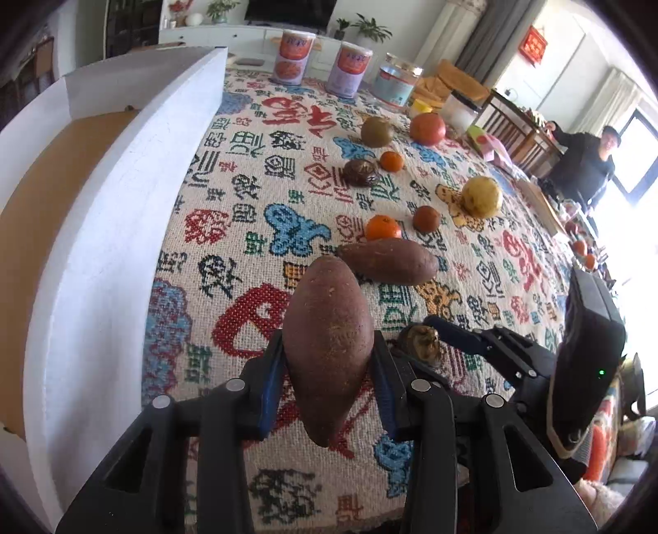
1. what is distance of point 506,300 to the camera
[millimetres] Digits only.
263
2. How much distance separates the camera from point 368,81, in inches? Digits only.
18.9
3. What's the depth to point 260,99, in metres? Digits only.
0.334
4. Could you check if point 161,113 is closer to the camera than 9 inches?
yes
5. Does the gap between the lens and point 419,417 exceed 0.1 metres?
no
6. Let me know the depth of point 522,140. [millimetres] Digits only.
1404
